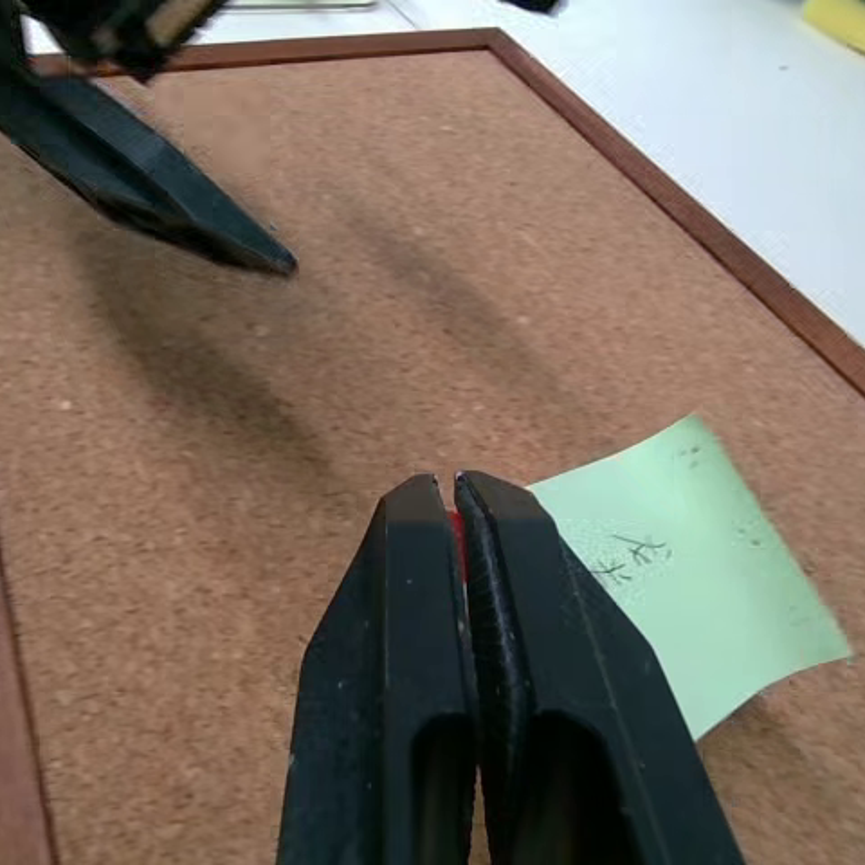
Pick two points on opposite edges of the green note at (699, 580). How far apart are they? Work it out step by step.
True size ≈ 5.3 cm
Edges: (617, 454), (768, 684)
Size in pixels = √((768 − 617)² + (684 − 454)²) = 275 px
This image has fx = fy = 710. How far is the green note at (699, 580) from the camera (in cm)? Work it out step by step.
Distance from the camera = focal length × true size / size in pixels = 710 × 5.3 / 275 = 13.7 cm
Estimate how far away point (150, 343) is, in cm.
19.8
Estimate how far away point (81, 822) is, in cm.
12.6
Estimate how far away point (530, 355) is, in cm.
21.8
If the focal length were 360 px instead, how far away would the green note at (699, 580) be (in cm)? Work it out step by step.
Distance from the camera = focal length × true size / size in pixels = 360 × 5.3 / 275 = 6.9 cm
